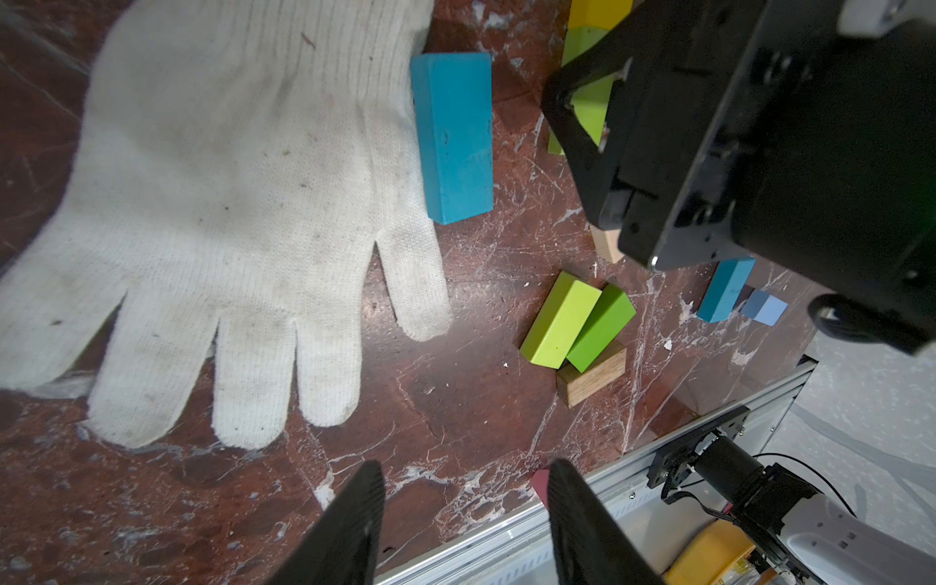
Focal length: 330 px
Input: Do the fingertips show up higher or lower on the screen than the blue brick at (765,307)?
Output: lower
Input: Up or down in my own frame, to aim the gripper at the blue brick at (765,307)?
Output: down
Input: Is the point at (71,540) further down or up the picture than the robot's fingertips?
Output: down
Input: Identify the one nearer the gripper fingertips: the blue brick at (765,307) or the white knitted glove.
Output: white knitted glove
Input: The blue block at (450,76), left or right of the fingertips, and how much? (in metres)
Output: left 0.006
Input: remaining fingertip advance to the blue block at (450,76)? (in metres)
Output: 0.082
